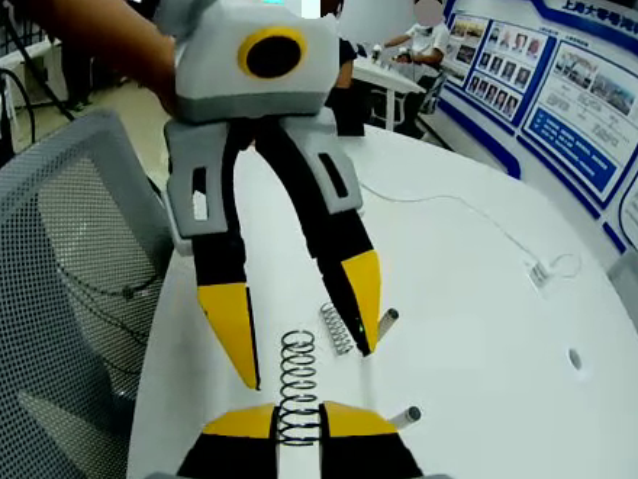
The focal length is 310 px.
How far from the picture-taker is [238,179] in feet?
1.426

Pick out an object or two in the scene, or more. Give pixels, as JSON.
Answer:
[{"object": "mesh chair", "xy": [50, 295]}]

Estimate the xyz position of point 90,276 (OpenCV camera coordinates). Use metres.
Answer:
(-0.207, 0.030, 0.220)

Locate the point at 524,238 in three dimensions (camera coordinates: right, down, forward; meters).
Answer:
(0.469, -0.010, 0.584)

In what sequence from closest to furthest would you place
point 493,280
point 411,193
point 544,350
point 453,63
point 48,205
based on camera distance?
point 48,205 < point 544,350 < point 493,280 < point 411,193 < point 453,63

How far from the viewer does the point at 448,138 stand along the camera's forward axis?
353.9 cm

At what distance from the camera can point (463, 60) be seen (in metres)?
3.128

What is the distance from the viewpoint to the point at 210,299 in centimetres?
12.0

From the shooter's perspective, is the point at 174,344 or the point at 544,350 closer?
the point at 174,344

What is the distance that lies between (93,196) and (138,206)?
0.191 ft

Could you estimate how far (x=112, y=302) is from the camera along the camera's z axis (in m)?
0.245

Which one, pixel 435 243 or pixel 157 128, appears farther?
pixel 157 128

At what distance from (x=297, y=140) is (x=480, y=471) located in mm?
321

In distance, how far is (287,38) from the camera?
0.333 feet

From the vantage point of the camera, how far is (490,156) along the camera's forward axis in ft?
9.035

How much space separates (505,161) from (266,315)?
306.8 cm

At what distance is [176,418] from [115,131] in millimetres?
254

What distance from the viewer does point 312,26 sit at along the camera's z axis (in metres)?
0.102
